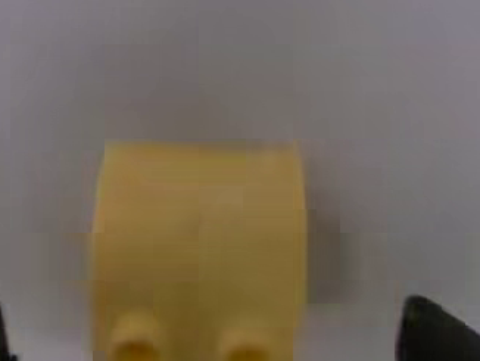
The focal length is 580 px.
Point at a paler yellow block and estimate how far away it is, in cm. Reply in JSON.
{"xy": [200, 226], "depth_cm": 8.4}
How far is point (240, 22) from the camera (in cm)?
8.9
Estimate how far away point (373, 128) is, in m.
0.095
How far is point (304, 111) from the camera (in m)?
0.094
